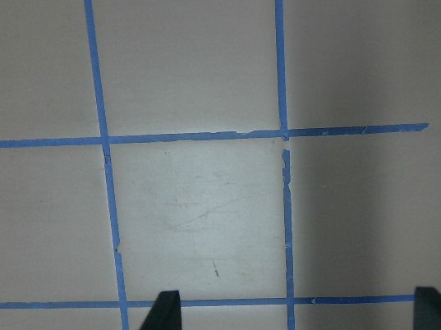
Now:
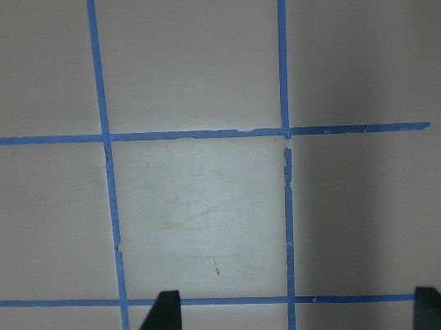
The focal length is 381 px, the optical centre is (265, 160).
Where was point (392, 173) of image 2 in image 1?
[391, 174]
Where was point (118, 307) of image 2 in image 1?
[118, 309]
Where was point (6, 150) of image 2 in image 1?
[5, 153]
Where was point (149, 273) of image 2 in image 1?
[149, 275]
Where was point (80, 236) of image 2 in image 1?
[79, 238]
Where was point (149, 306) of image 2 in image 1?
[148, 307]
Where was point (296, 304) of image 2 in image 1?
[295, 306]
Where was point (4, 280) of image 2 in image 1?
[4, 282]
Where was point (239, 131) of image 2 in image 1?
[237, 133]
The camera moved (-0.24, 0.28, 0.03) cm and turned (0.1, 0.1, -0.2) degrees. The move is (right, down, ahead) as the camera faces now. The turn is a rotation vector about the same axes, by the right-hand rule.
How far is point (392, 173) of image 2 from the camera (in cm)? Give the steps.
In image 1: (391, 174)
Lens distortion: small
Without the rotation = (391, 174) rotated by (-0.1, -0.1, 0.2) degrees = (390, 175)
Disparity in x = 390 - 392 = -2 px, too small to triangulate
Depth ≈ 50.5 cm
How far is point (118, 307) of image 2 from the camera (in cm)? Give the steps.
In image 1: (118, 309)
Lens distortion: small
Without the rotation = (118, 309) rotated by (-0.1, -0.1, 0.2) degrees = (117, 309)
Disparity in y = 309 - 307 = 2 px, too small to triangulate
Depth ≈ 55.0 cm
